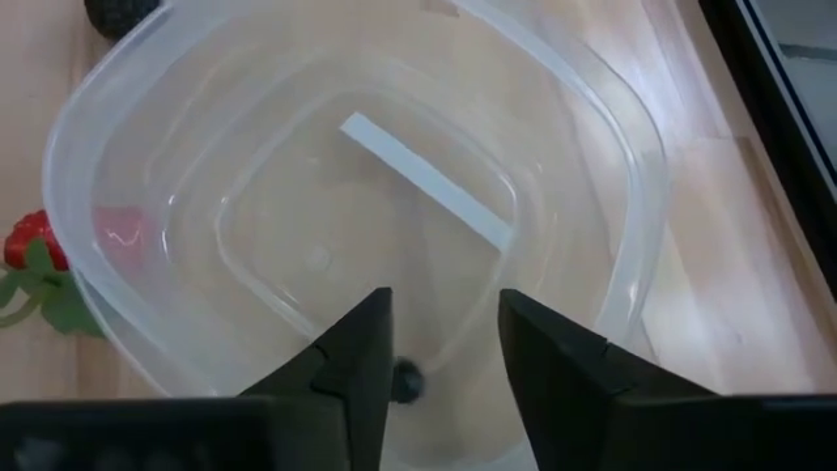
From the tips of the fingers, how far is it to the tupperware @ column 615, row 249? 4.8 inches
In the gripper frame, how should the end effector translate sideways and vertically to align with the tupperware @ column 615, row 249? right 3.2 inches, down 0.8 inches
